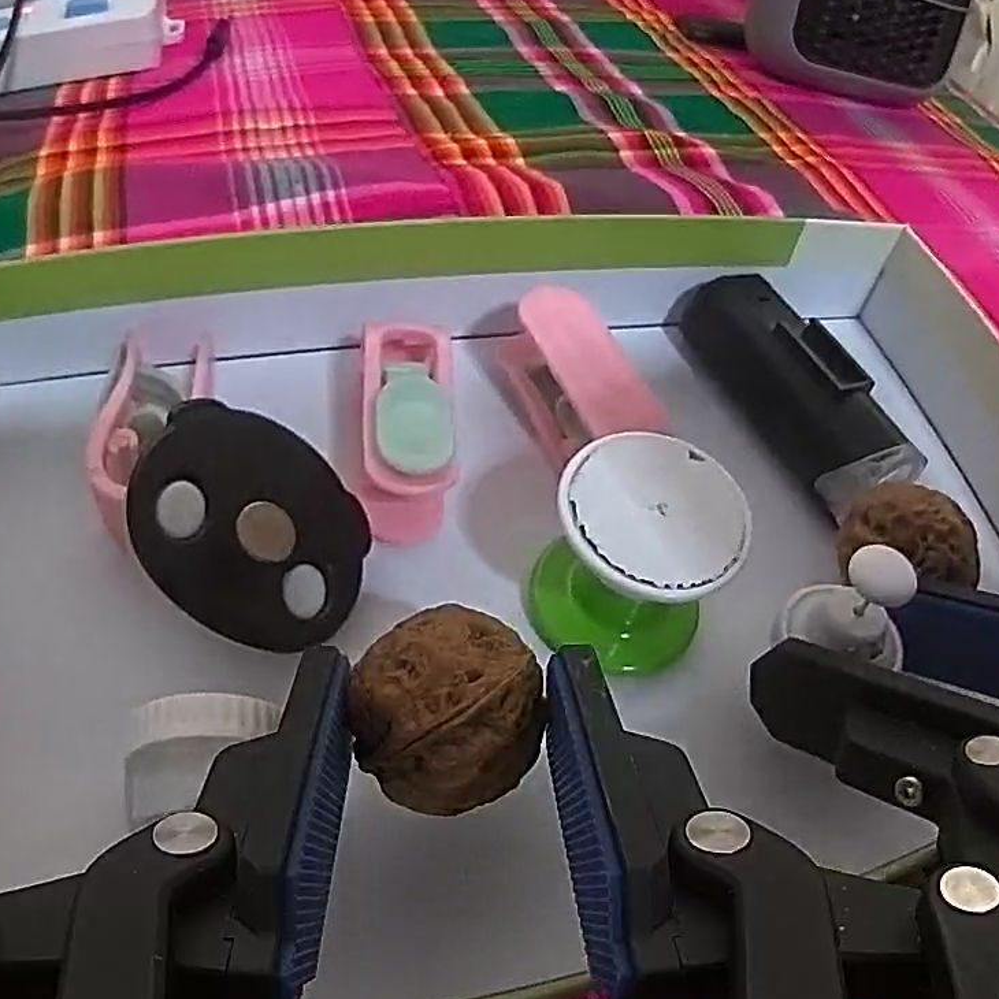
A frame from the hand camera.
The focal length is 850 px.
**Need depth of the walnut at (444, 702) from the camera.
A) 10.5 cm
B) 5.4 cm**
A)

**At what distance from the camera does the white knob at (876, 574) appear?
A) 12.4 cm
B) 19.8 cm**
A)

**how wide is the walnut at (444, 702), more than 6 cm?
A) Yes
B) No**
B)

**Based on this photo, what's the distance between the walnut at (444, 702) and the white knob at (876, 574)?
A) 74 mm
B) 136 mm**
A)

